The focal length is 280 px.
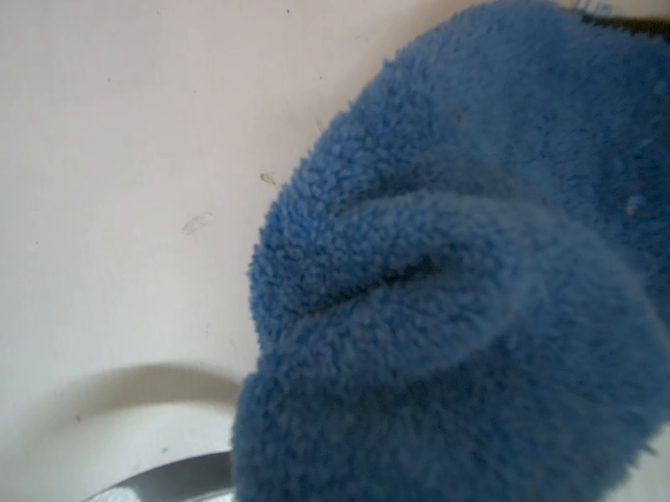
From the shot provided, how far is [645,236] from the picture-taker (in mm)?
86

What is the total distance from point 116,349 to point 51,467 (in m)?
0.061

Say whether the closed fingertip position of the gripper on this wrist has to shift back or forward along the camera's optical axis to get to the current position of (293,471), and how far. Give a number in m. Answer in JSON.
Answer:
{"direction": "back", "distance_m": 0.038}

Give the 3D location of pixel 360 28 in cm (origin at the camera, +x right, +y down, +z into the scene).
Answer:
(0.9, -7.5, 10.0)

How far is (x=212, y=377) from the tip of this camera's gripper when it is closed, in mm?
49

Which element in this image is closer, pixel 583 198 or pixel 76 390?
pixel 583 198

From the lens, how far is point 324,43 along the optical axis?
10.2 cm

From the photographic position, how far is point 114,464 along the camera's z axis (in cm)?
11.9

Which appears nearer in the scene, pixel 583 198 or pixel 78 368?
pixel 583 198

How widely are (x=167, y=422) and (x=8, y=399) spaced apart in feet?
0.269

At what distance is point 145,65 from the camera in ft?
0.374

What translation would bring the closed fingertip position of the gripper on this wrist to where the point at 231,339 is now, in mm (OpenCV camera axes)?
(-39, -17, 14)

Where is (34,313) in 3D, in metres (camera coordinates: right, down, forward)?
(-0.135, 0.026, 0.123)

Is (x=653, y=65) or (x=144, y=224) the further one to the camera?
(x=144, y=224)

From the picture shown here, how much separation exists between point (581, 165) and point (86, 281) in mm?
190

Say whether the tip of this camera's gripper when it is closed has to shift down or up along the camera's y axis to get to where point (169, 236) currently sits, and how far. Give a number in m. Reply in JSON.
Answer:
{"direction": "up", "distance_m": 0.054}

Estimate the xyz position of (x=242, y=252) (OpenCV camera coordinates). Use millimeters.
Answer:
(-36, 0, 108)

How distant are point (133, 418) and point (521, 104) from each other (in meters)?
0.181

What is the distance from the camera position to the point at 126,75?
0.115 metres

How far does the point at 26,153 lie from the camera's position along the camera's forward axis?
12.3 centimetres

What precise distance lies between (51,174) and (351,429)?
0.518 feet

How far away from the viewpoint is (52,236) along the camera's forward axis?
0.398 feet

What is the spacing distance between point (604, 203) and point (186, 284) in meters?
0.146

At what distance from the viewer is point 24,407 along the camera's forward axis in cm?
12.5

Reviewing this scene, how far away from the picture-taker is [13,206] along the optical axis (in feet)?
0.408
